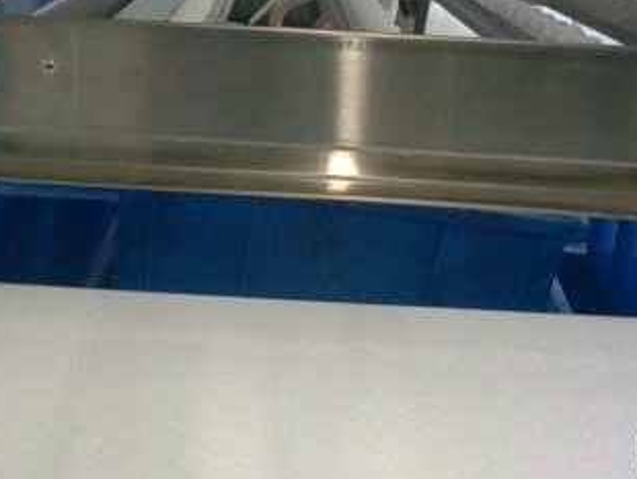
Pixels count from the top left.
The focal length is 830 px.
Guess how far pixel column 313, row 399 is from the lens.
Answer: About 48.2 cm.
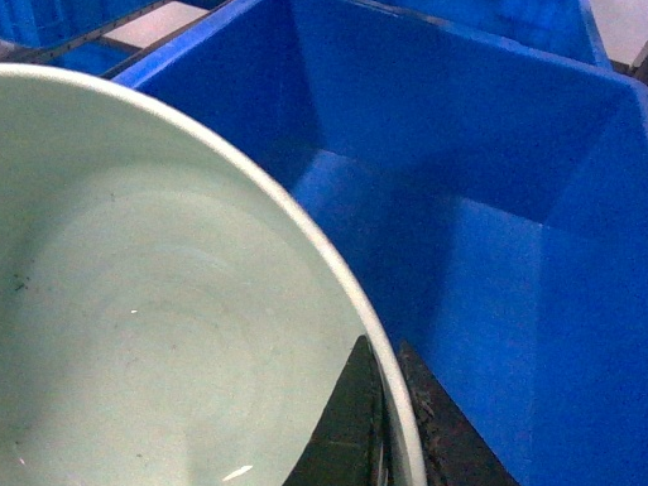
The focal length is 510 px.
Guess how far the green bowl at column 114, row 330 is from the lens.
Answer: About 11.9 cm.
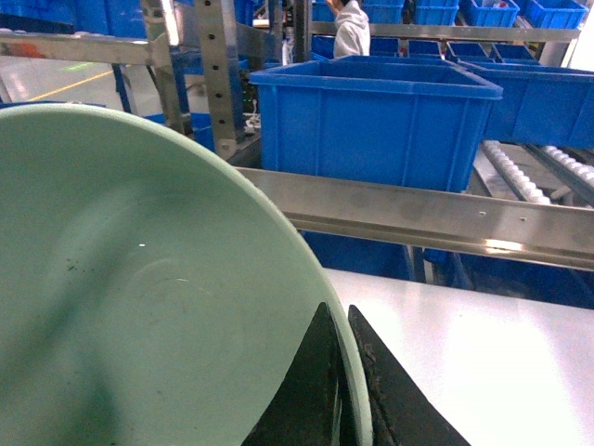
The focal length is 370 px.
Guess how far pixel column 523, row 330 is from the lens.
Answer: About 61.2 cm.
